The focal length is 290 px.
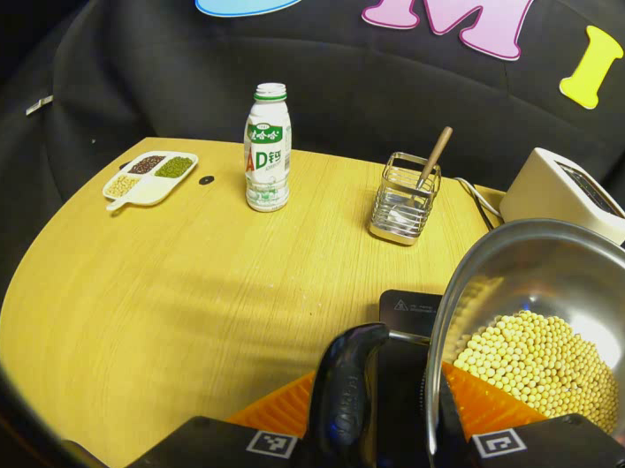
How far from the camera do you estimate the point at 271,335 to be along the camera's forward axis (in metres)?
0.269

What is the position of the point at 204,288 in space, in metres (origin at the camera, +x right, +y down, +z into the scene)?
(-0.129, 0.069, 0.310)

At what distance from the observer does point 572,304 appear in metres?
0.162

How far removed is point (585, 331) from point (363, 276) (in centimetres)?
25.8

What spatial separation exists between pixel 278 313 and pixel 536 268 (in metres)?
0.251

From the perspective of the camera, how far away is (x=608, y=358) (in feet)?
0.394

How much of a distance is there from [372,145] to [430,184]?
0.917 ft

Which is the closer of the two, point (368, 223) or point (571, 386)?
point (571, 386)

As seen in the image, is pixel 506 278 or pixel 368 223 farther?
pixel 368 223

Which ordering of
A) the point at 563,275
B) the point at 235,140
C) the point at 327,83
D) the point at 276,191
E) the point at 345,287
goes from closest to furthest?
1. the point at 563,275
2. the point at 345,287
3. the point at 276,191
4. the point at 327,83
5. the point at 235,140

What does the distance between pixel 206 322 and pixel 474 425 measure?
0.896 ft

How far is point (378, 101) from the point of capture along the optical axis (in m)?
0.525

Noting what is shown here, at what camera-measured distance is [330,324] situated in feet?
0.925

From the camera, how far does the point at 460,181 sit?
53.0cm

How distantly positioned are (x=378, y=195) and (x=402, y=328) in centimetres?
20.2

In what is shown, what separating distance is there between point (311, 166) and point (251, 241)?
0.797 feet

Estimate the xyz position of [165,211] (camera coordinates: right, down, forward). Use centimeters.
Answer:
(-24.0, -4.1, 41.1)

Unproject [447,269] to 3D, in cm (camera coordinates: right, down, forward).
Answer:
(17.8, 5.5, 34.1)

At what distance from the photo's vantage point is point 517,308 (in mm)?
174

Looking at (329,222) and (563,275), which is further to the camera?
(329,222)

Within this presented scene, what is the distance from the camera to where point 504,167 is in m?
0.563

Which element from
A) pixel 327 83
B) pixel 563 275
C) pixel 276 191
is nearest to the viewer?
pixel 563 275

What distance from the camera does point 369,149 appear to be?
60.7 cm
